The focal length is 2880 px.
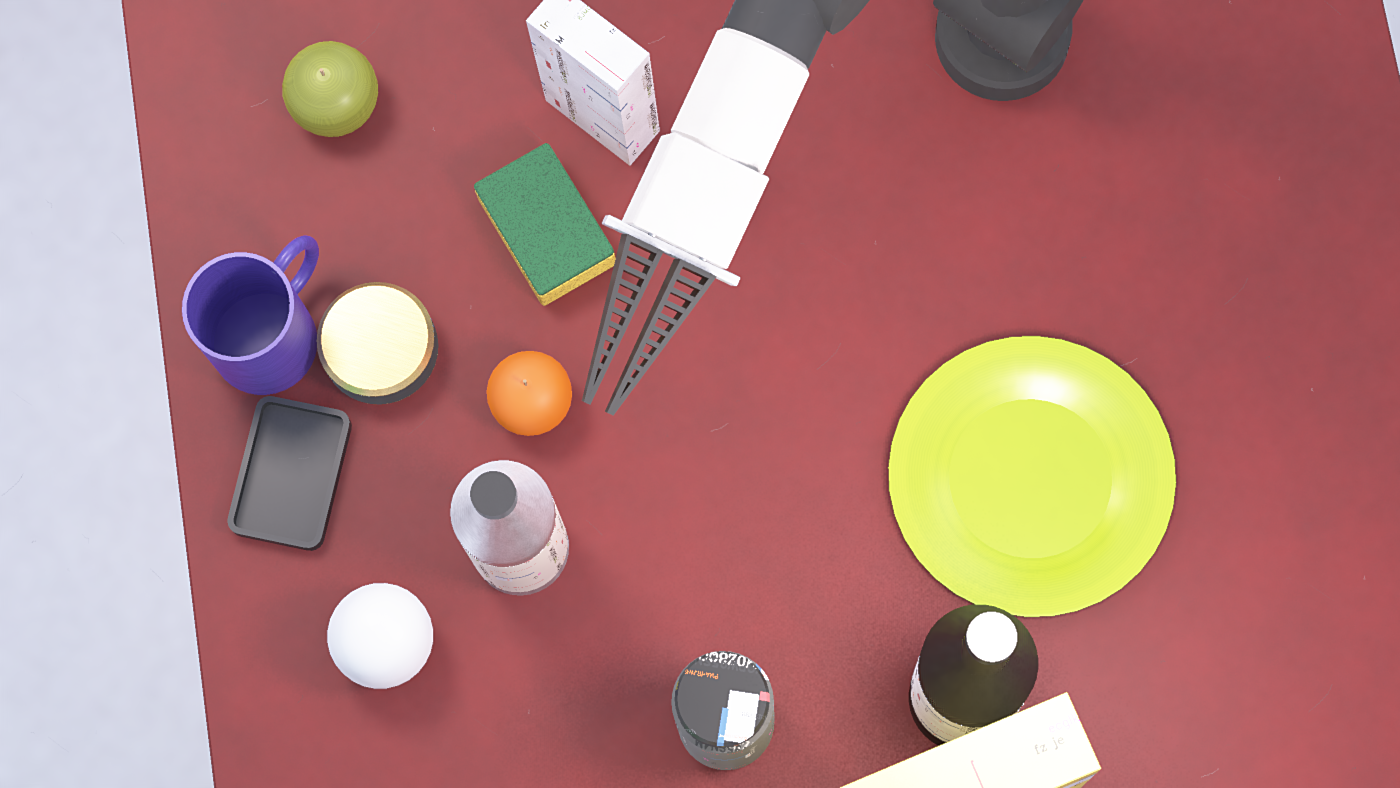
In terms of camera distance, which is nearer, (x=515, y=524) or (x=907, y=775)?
(x=907, y=775)

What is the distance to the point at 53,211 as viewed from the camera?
3.14 meters

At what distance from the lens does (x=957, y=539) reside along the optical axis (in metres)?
2.06

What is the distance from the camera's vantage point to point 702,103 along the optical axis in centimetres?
172.4

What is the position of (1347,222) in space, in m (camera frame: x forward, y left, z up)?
(2.110, -0.474, 0.126)

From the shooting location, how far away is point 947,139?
2134 mm

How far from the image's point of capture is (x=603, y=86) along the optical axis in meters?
1.99

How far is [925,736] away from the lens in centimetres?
203.4

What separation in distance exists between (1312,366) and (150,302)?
1459mm

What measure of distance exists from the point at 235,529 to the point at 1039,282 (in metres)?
0.61

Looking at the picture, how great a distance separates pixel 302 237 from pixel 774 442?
0.37 meters

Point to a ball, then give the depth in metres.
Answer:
(380, 635), 1.988 metres

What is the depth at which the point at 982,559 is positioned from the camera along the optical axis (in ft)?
6.74

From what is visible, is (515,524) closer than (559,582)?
Yes

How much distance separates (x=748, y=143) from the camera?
1.72 metres

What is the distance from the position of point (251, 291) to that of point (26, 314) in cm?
108.0

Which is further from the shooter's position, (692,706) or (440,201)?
(440,201)

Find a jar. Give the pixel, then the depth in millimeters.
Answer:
[724, 710], 1903 millimeters

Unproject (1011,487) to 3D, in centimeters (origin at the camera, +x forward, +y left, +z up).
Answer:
(206.9, -22.4, -6.7)
